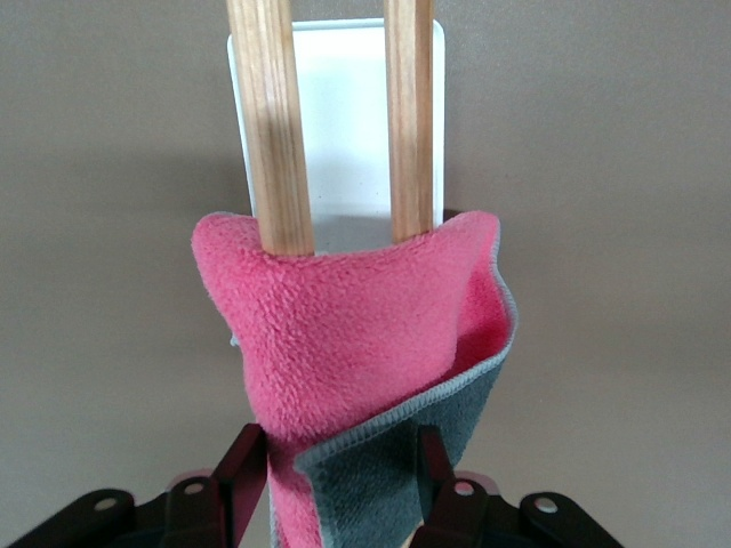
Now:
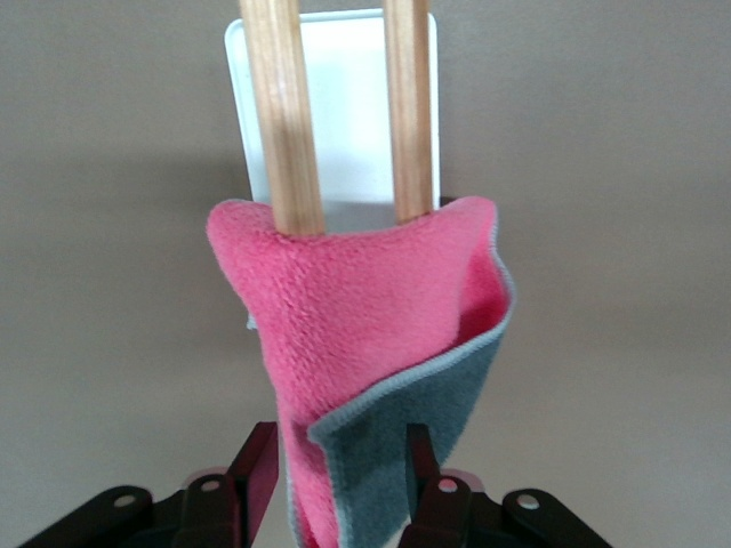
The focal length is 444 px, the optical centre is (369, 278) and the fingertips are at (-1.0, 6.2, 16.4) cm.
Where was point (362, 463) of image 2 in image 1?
[352, 495]
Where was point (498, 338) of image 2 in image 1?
[501, 363]
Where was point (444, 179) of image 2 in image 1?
[448, 193]
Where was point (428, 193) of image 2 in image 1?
[428, 211]
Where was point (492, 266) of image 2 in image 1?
[493, 284]
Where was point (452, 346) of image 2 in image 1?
[453, 372]
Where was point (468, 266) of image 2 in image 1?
[468, 283]
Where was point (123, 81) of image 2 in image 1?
[124, 84]
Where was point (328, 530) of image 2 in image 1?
out of view
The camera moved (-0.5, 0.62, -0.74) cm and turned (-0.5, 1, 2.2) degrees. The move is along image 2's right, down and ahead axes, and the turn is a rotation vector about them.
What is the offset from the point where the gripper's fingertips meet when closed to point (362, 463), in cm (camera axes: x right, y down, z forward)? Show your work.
Same point in image 1: (352, 495)
Lens distortion: small
Corrected for the turn = (352, 495) rotated by (0.5, -1, -2.2) degrees = (353, 491)
Shift in y = 491 - 463 = 28 px
Pixels from centre = 491 - 278 = 213 px
Depth = (focal length · move down - pixels from centre · move ahead) / shift = (444 · 0.62 - 213 · (-0.74)) / 28 = (275.28 - (-157.62)) / 28 = 432.9 / 28 = 15.5 cm
Right of the camera = (x - centre x) · depth / focal length = (362 - 369) · 15.5 / 444 = -0.2 cm
Down from the camera = (y - centre y) · depth / focal length = (463 - 278) · 15.5 / 444 = 6.5 cm
From the fingertips = (right, down, depth) - fingertips = (-0.2, 6.5, 15.5) - (-1.0, 6.2, 16.4) = (0.8, 0.3, -0.9) cm
Between the fingers? yes
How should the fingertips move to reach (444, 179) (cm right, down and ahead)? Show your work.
Same point in image 1: (448, 193)
Lens distortion: small
Corrected for the turn = (448, 193) rotated by (0.5, -1, -2.2) degrees = (437, 186)
Shift in x = 437 - 444 = -7 px, too small to triangulate
Depth ≈ 26.2 cm
Right of the camera = (x - centre x) · depth / focal length = (444 - 369) · 26.2 / 444 = 4.4 cm
Down from the camera = (y - centre y) · depth / focal length = (179 - 278) · 26.2 / 444 = -5.8 cm
From the fingertips = (right, down, depth) - fingertips = (4.4, -5.8, 26.2) - (-1.0, 6.2, 16.4) = (5.4, -12.0, 9.8) cm
Between the fingers? no
